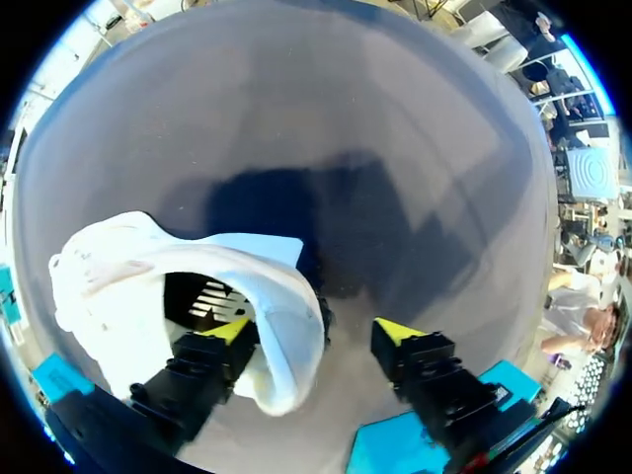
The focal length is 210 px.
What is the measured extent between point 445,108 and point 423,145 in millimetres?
79

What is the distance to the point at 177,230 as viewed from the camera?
0.157 meters

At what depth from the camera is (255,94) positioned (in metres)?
0.150

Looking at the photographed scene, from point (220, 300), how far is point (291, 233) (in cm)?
7.8

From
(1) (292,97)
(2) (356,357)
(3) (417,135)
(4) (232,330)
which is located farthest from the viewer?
(2) (356,357)

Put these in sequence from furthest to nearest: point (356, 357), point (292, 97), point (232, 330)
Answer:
point (356, 357)
point (292, 97)
point (232, 330)

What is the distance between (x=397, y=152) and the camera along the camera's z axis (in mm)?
174

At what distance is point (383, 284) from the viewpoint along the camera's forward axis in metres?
0.188

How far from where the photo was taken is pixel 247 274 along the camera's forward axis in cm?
9.6

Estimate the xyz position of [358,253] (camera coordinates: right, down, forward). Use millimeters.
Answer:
(39, 10, 181)

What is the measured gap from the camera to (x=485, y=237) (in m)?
0.204

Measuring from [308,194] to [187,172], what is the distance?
110 millimetres

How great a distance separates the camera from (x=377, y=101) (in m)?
0.166

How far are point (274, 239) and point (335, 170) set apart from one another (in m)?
0.077

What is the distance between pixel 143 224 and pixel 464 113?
392 millimetres

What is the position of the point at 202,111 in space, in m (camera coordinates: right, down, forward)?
(-0.103, -0.121, 0.145)

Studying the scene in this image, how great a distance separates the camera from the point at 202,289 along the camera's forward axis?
0.131 meters

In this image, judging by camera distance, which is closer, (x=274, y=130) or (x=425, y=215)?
(x=274, y=130)

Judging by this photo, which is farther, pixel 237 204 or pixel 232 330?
pixel 237 204

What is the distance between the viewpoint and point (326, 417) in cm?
20.5

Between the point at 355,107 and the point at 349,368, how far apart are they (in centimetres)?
26.7

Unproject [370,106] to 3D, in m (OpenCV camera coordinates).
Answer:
(0.055, -0.131, 0.165)

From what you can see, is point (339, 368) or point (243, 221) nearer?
point (243, 221)
